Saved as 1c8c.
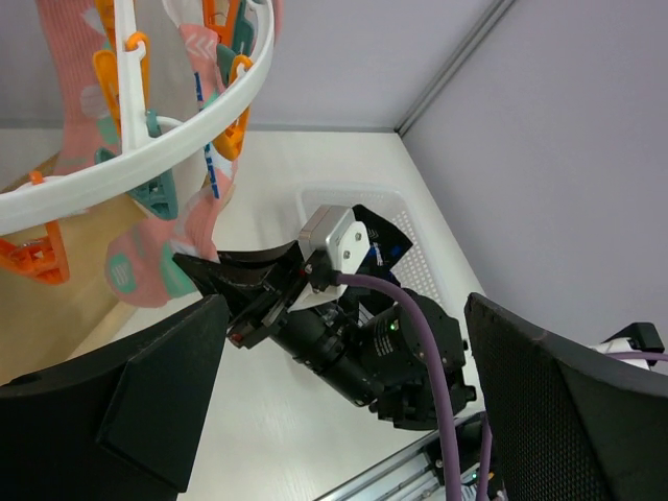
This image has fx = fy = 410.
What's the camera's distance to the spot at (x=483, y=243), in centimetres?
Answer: 102.1 centimeters
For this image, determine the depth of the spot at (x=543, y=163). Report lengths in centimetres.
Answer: 87.1 centimeters
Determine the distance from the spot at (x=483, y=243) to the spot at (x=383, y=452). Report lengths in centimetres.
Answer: 57.2 centimeters
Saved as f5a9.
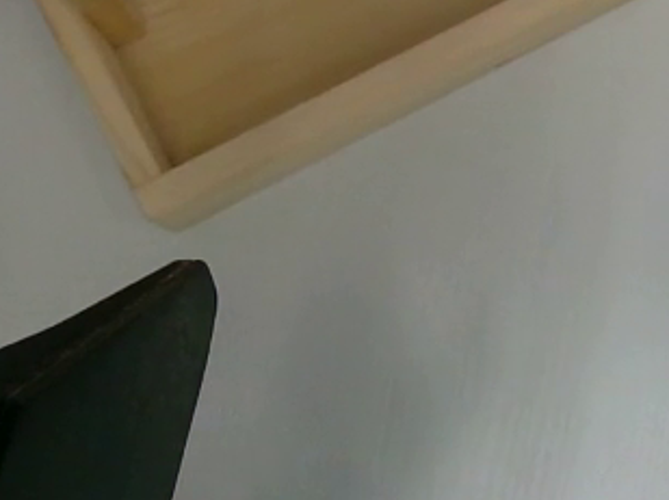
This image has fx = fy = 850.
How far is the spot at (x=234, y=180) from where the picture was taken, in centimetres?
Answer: 36.8 centimeters
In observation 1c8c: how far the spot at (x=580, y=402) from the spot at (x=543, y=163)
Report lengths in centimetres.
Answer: 91.5 centimeters
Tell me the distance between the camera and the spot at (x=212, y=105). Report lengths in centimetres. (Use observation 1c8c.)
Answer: 19.3 centimeters
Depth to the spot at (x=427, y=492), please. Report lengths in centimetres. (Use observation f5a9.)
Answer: 39.6 centimeters
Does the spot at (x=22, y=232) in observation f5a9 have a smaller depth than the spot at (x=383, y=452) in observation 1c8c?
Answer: Yep
